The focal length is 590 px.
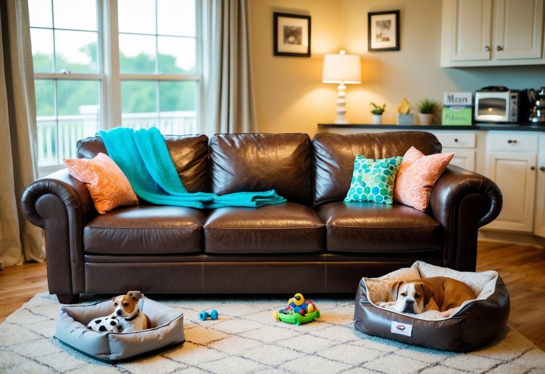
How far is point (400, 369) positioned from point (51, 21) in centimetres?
339

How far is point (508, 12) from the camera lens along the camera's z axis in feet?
14.9

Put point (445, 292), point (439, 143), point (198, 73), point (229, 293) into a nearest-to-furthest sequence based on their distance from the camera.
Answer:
point (445, 292) → point (229, 293) → point (439, 143) → point (198, 73)

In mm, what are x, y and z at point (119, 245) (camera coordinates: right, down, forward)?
(-788, 299, 3021)

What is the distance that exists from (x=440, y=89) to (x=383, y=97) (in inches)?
20.4

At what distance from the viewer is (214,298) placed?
3221 millimetres

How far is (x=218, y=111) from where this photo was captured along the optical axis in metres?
4.89

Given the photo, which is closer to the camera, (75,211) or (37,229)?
(75,211)

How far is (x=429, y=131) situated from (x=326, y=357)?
2826 millimetres

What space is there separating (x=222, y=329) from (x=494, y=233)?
9.18 feet

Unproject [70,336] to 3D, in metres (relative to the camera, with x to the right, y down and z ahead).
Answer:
(-0.86, 0.63, 2.49)

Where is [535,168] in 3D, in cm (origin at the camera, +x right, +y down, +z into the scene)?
(193, -14, 430)

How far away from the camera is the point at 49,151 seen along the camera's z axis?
14.2ft

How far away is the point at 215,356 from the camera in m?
2.47

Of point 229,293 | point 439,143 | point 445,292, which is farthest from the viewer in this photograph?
point 439,143

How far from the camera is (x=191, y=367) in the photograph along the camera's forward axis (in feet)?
7.75

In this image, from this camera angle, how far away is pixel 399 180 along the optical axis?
3473 mm

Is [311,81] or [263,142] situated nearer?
[263,142]

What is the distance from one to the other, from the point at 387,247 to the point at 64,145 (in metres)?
2.61

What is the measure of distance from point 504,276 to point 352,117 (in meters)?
2.35

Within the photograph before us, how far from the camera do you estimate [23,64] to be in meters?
3.87

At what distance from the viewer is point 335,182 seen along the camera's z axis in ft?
12.0
